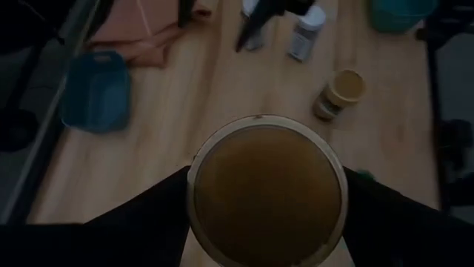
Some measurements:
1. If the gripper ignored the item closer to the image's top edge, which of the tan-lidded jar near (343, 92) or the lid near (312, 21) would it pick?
the tan-lidded jar
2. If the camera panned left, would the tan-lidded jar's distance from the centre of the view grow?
yes
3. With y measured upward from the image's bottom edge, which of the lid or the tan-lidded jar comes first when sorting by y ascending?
the tan-lidded jar
